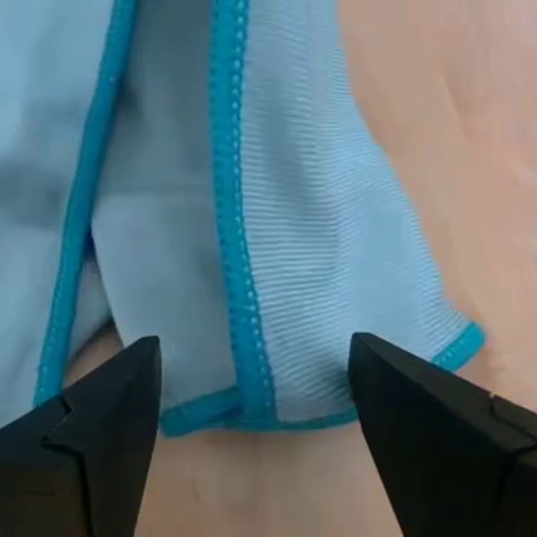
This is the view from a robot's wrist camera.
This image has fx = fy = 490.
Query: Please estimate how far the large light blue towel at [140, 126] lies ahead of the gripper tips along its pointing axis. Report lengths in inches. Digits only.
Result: 1.9
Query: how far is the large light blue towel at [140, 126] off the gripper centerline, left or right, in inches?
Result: left 1.2
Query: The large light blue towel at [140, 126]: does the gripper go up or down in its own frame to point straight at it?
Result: up
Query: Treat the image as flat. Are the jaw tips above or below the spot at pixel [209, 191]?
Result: below
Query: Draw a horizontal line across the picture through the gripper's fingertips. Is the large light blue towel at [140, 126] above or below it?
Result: above
